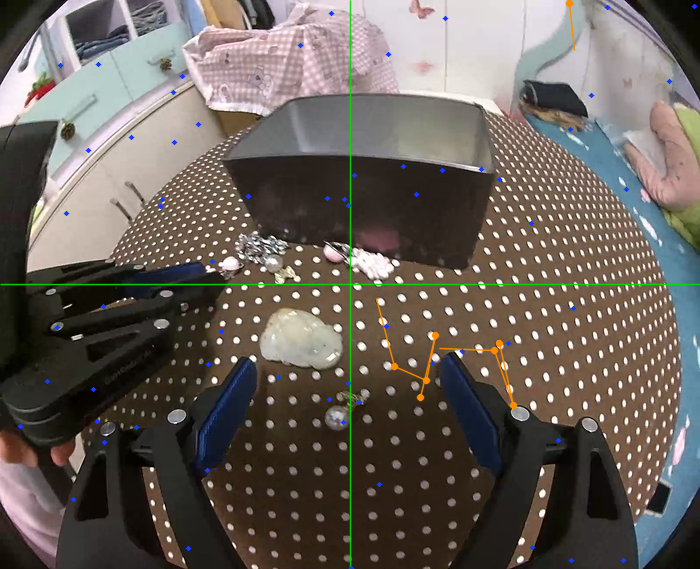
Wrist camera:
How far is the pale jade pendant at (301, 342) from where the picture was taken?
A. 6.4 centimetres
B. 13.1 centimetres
B

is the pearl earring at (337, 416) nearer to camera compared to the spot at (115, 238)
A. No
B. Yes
B

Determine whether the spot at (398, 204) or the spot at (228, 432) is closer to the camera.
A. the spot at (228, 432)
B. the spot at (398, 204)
A

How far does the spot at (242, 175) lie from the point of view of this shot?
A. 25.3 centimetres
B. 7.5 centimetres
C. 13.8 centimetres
C

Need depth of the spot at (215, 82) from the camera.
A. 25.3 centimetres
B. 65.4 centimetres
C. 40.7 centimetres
B

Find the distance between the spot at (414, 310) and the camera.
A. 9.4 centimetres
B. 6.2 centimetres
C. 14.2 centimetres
C

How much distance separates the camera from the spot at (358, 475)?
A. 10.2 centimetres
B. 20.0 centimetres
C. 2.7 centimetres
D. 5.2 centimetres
A

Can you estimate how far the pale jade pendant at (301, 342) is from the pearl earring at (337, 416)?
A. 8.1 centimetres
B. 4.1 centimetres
B

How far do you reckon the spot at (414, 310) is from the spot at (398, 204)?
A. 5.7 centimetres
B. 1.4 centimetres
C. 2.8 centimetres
A

